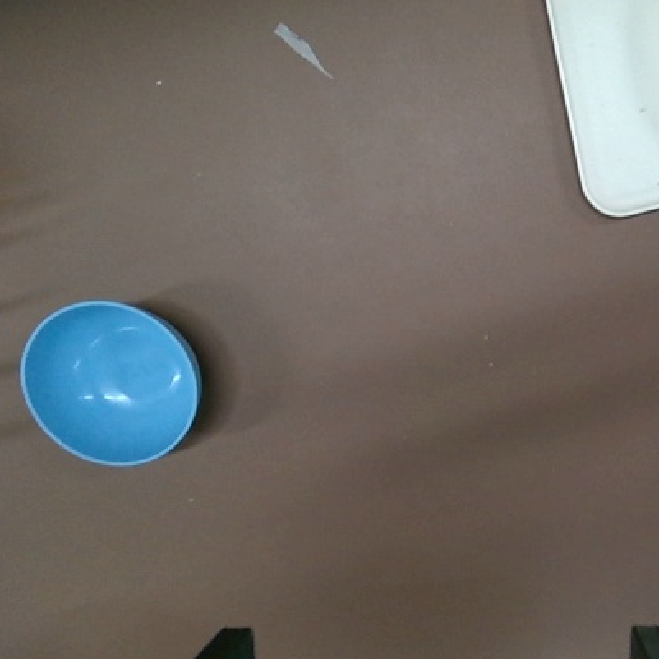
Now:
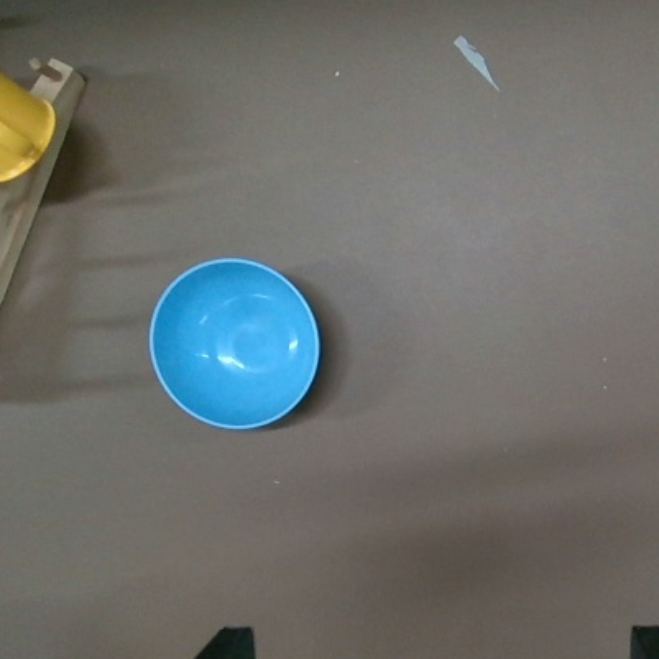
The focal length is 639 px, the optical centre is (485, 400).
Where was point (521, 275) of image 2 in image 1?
[389, 267]
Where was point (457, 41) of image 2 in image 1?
[279, 30]
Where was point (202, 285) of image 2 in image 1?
[65, 330]
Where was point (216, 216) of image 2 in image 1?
[67, 251]
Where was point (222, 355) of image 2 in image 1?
[106, 393]
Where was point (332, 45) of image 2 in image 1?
[146, 51]
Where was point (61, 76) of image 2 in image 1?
out of view
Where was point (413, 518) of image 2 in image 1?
[327, 514]
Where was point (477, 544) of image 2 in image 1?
[393, 528]
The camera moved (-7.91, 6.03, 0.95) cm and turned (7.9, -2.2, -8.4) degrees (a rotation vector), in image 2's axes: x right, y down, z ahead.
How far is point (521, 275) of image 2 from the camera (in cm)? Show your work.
Match in image 1: (389, 267)
Lens distortion: small
With the camera's turn undone = (389, 267) rotated by (-7.9, 2.2, 8.4) degrees = (429, 347)
Shift in x = 429 − 521 = -92 px
Pixels from centre = 429 − 485 = -56 px
Depth = (focal length × move right − pixels from centre × move ahead) ÷ shift = (639 × (-7.91) − (-56) × 0.95) ÷ (-92) = (-5054.49 − (-53.2)) ÷ (-92) = -5001.29 ÷ (-92) = 54.4 cm
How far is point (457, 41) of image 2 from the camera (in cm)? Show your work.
Match in image 1: (279, 30)
Lens distortion: small
With the camera's turn undone = (279, 30) rotated by (-7.9, 2.2, 8.4) degrees = (364, 120)
Shift in x = 364 − 457 = -93 px
Pixels from centre = 364 − 485 = -121 px
Depth = (focal length × move right − pixels from centre × move ahead) ÷ shift = (639 × (-7.91) − (-121) × 0.95) ÷ (-93) = (-5054.49 − (-114.95)) ÷ (-93) = -4939.54 ÷ (-93) = 53.1 cm
